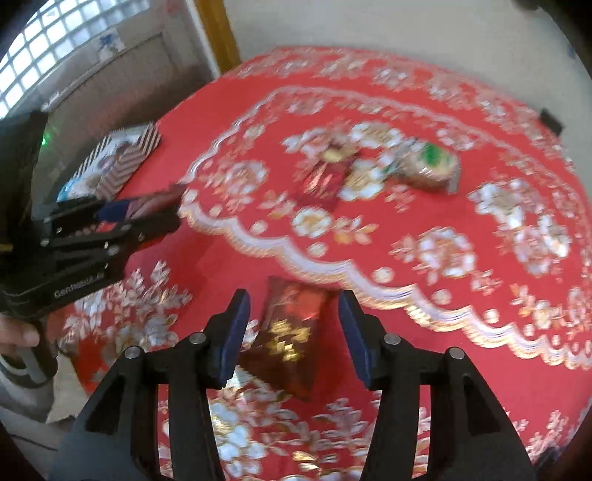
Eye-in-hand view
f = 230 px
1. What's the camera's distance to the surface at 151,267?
185 millimetres.
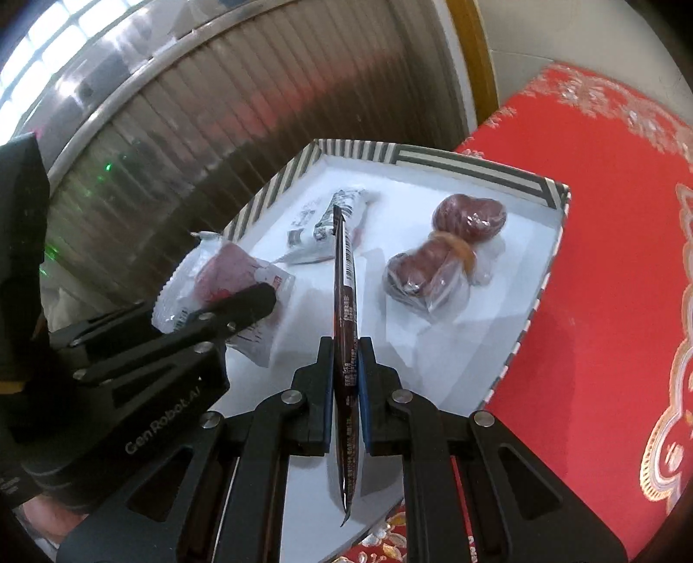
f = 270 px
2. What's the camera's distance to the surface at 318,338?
162 millimetres.
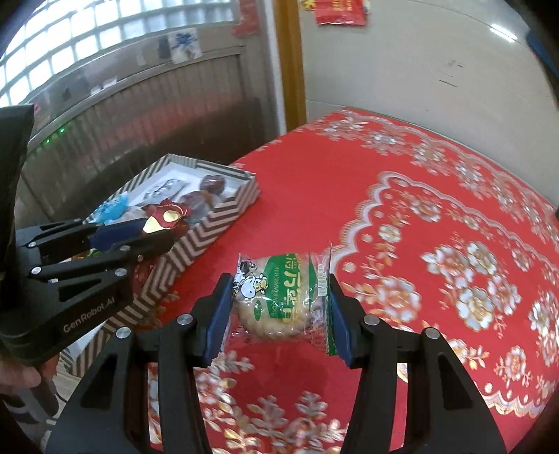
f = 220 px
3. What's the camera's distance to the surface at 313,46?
498 millimetres.
